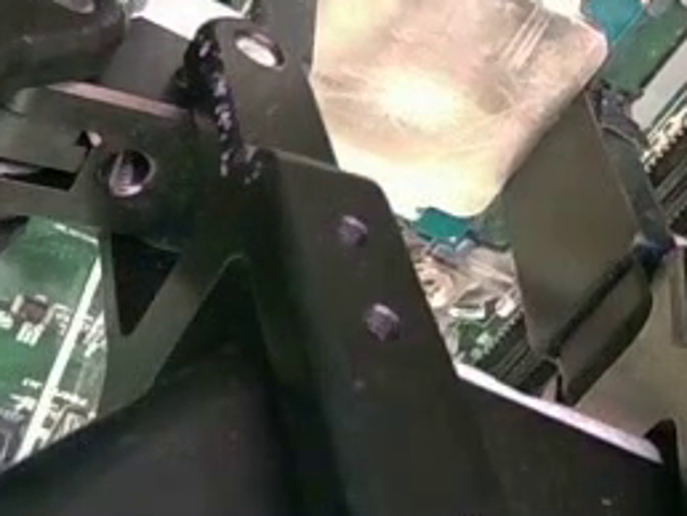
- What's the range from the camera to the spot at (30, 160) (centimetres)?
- 10.0 cm
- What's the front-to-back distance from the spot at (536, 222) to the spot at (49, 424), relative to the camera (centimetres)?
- 6.5 cm
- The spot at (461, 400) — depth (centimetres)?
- 7.8 cm
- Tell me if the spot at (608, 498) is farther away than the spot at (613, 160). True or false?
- false
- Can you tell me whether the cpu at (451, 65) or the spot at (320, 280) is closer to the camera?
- the spot at (320, 280)
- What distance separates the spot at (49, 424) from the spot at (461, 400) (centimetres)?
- 15.1 cm
